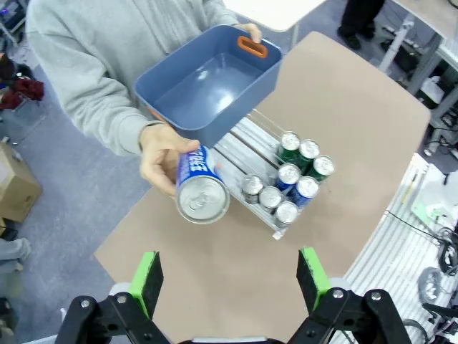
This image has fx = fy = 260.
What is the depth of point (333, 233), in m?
0.68
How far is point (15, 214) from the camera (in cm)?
153.1
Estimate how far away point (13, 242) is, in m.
1.45
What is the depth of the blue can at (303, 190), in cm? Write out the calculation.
Physical size ≈ 5.0 cm
Opposite edges: (296, 185), (313, 198)
Size in pixels = √((313 - 296)² + (198 - 185)²) = 21 px
Depth = focal length × physical size / size in pixels = 260 × 5.0 / 21 = 61.9 cm
